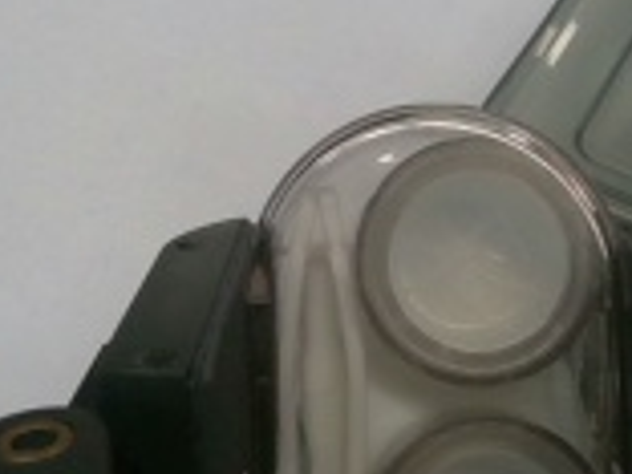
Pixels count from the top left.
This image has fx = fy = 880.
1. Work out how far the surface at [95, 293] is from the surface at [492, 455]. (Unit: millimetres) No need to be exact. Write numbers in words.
One hundred seven millimetres
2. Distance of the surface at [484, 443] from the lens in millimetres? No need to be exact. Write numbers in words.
Ninety millimetres
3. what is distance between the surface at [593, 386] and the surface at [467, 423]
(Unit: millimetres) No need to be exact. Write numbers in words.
Fifteen millimetres
